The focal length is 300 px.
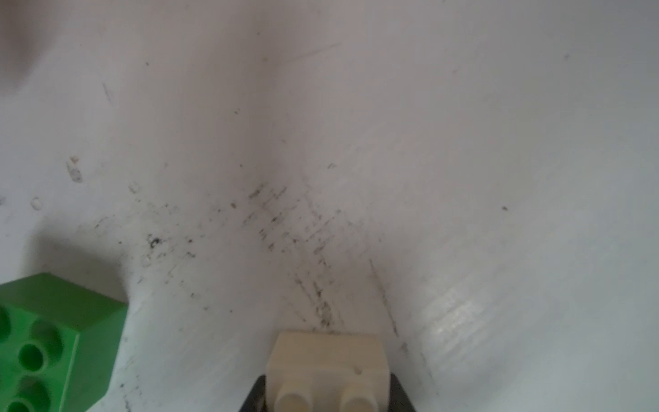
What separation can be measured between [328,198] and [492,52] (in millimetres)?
59

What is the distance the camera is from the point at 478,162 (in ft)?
0.292

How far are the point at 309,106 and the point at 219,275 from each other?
0.187ft

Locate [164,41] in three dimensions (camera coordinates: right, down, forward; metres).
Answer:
(-0.050, -0.046, 0.093)

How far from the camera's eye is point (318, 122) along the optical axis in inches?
3.61

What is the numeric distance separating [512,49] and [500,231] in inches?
1.86

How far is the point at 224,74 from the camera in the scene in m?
0.093

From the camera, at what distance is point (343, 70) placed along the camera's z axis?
0.090 meters

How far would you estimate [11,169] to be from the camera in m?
0.099

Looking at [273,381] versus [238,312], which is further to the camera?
[238,312]

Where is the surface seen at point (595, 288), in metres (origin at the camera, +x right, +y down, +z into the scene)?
(0.077, 0.022, 0.088)

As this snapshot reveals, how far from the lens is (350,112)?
0.091 m

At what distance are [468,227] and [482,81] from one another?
3.9cm

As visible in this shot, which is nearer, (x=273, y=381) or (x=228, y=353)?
(x=273, y=381)

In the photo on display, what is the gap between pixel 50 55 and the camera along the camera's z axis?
0.096 m

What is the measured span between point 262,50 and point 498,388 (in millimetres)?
119

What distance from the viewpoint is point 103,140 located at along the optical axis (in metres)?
0.096

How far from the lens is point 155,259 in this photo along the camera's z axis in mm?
98

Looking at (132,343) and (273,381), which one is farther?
(132,343)

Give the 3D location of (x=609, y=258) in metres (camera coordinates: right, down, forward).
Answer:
(0.080, 0.014, 0.088)

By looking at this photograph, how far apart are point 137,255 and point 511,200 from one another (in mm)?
117
